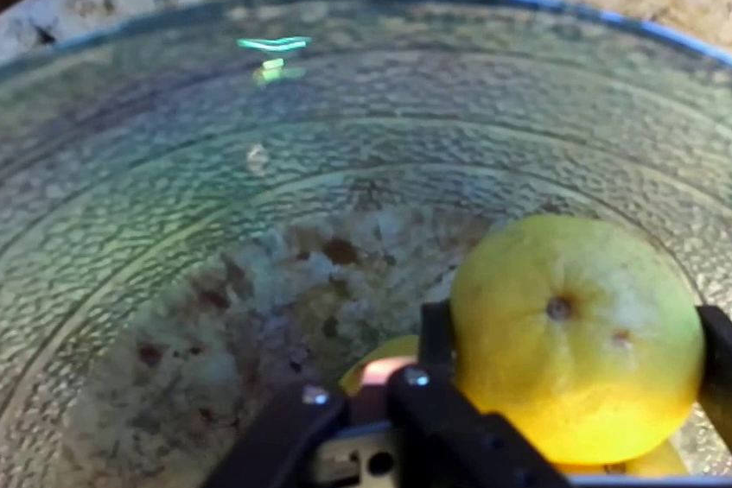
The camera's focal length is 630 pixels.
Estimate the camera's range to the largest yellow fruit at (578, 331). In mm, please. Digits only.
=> 139
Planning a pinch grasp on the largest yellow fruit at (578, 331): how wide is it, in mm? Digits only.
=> 57
